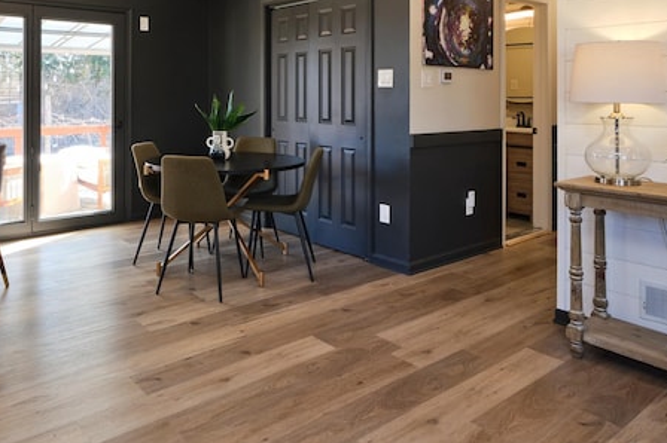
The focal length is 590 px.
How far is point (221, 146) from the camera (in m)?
4.186
